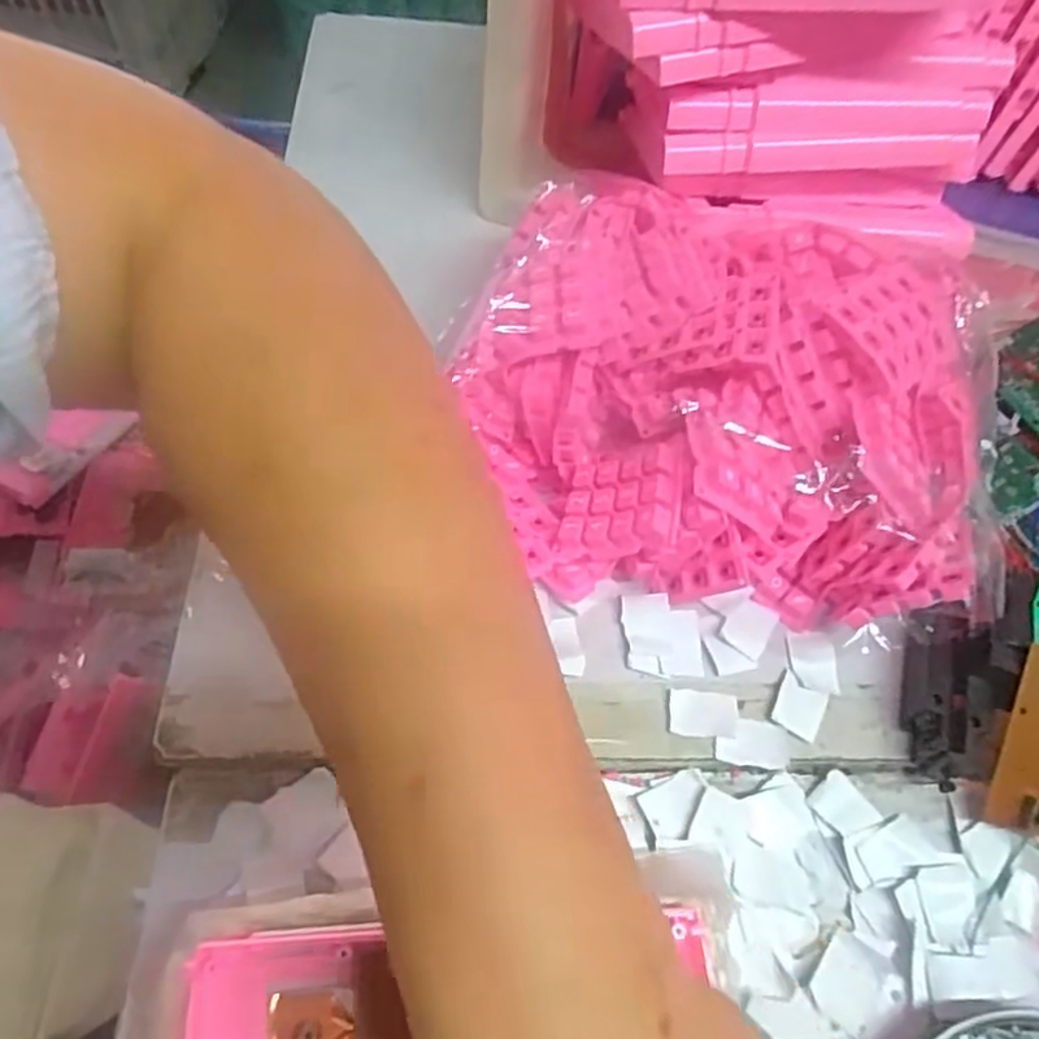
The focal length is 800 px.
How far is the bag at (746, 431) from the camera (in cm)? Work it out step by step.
Edge pixels: (451, 377), (980, 377)
Real size ≈ 24.7 cm
Apparent size = 980 − 451 = 529 px
Distance from the camera = focal length × real size / apparent size = 800 × 24.7 / 529 = 37.4 cm
